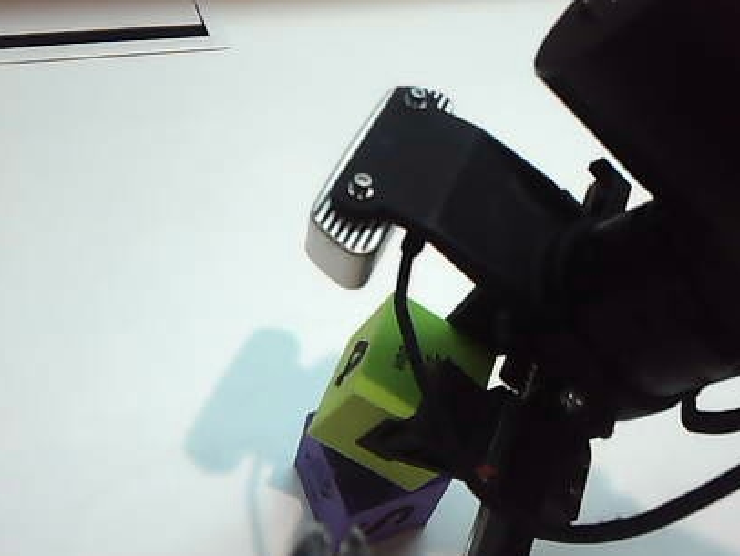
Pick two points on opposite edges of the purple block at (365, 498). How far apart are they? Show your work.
Actual span: about 6.6 cm
Edge pixels: (295, 466), (421, 525)
Span in pixels = sqrt((421 - 295)^2 + (525 - 466)^2) = 139 px
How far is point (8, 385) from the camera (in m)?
0.404
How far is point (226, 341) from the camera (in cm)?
44.5
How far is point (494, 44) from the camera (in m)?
0.680
